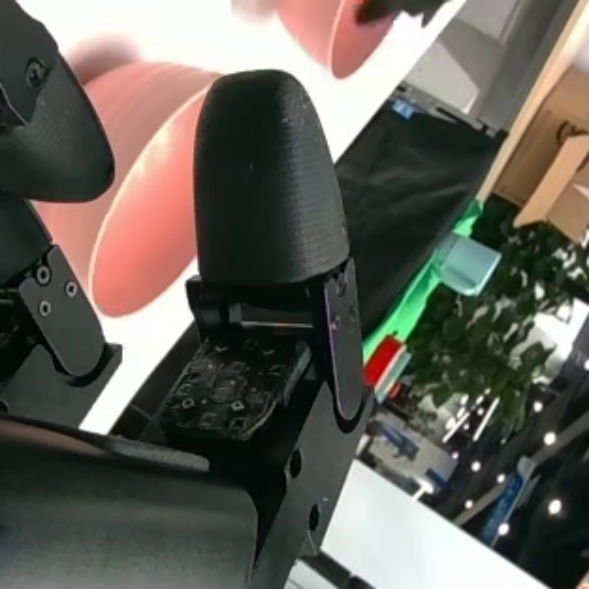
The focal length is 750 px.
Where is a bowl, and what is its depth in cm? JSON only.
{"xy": [128, 243], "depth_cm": 37.9}
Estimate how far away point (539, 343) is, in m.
4.102
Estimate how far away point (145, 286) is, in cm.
38.2
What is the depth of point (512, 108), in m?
2.148
